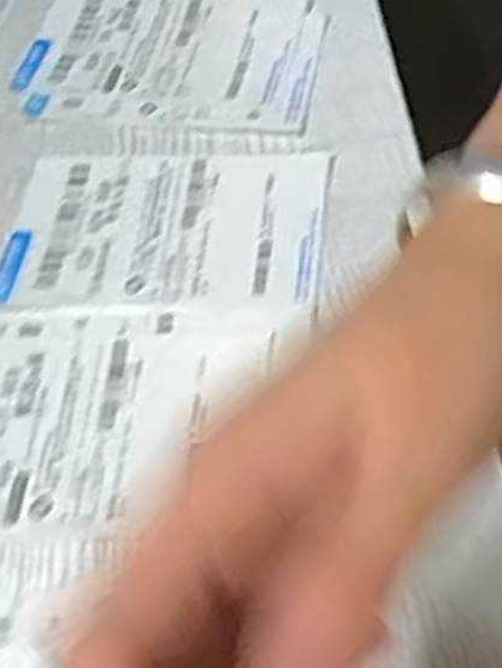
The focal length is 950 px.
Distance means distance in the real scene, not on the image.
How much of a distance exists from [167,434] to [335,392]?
0.579 feet

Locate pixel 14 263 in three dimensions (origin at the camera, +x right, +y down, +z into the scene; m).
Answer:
(-0.094, -0.030, 0.402)

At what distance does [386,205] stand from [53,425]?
15.2 cm

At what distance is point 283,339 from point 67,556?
10.3 cm

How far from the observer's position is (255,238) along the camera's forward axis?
1.279ft

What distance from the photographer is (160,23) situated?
0.458 m

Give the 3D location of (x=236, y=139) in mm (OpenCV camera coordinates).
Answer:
(-7, -86, 415)

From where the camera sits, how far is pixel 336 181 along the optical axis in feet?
1.299

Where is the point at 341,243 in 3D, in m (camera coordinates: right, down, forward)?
(0.036, -0.037, 0.381)

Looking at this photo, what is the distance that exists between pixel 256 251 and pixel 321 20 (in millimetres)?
132

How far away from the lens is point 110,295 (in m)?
0.388

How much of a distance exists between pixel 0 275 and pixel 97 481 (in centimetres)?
10.1

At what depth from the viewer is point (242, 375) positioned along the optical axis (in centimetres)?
36.3

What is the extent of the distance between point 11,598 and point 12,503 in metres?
0.032

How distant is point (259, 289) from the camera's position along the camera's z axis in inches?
14.89

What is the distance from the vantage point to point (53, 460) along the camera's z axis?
35.8cm

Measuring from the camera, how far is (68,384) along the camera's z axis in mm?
372

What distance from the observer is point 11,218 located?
41.4 cm
